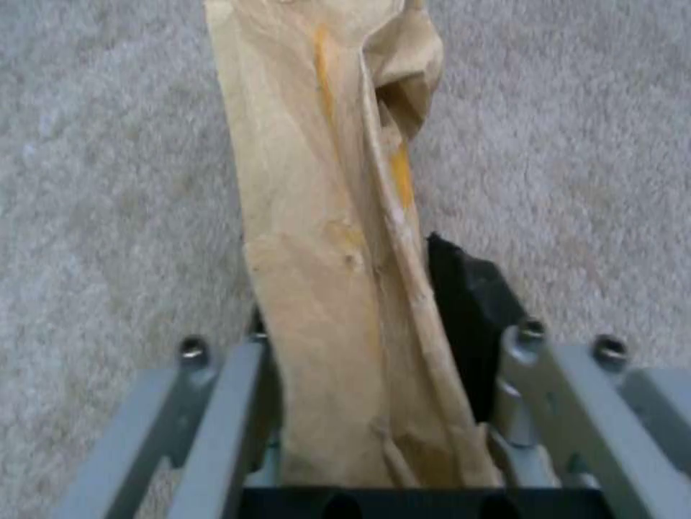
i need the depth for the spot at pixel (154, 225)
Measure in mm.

143 millimeters

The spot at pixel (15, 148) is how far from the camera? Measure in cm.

14.6 centimeters

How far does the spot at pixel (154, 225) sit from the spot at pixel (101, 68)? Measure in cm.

7.0 centimeters

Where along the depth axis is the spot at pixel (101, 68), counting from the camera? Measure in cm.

16.3 centimeters

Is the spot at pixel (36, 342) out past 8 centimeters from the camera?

yes

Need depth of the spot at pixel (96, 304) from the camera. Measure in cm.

13.1 centimeters

